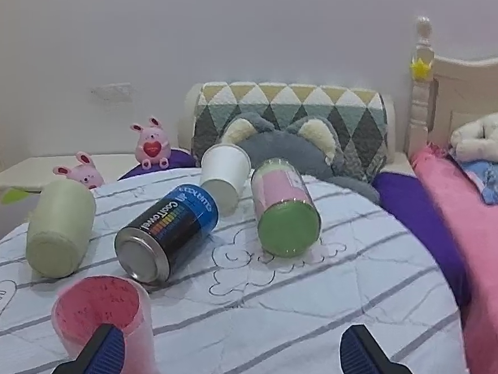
distance the pink translucent cup at pixel <96, 300> and the green lid at pixel <288, 226>
Use m. Reply in plain English.
distance from the pink translucent cup at pixel <96, 300> to the green lid at pixel <288, 226> is roughly 0.20 m

distance the dark blue can at pixel <163, 238> and the white paper cup at pixel <225, 164>
Use m. Reply in plain English.
distance from the dark blue can at pixel <163, 238> to the white paper cup at pixel <225, 164> is roughly 0.19 m

I'd like to know the width of the green lid at pixel <288, 226>. Use m. Reply in plain English.
The true width of the green lid at pixel <288, 226> is 0.06 m.

